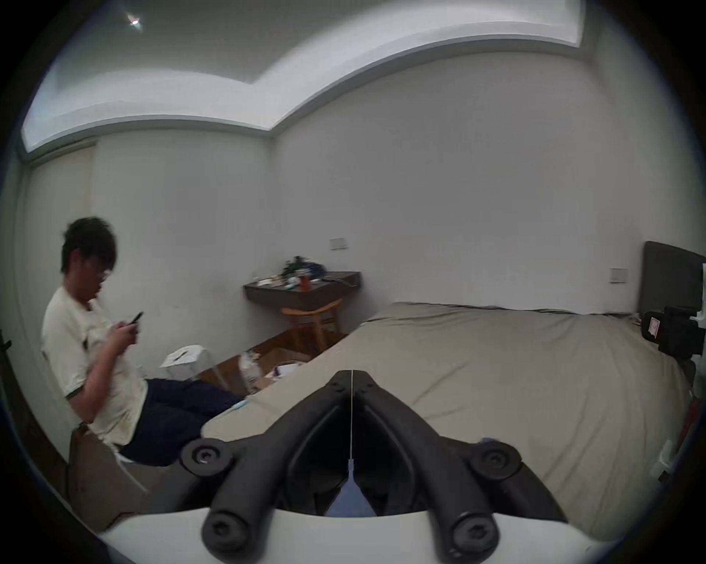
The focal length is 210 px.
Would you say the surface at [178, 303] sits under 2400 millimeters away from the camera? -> Yes
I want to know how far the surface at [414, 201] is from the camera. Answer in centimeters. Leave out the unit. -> 131.9
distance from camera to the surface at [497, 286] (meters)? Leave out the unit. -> 1.144
